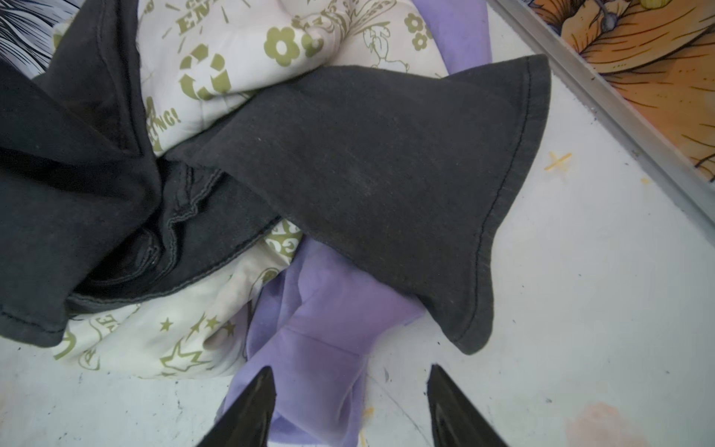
Question: To set a cup down right next to the fabric @ (217, 50), which side of the image should it go on, right or left?
1: right 2: left
Answer: 2: left

Question: If this photo were cropped to just its right half, would most of the fabric @ (217, 50) survive the crop?
1: no 2: yes
Answer: 1: no

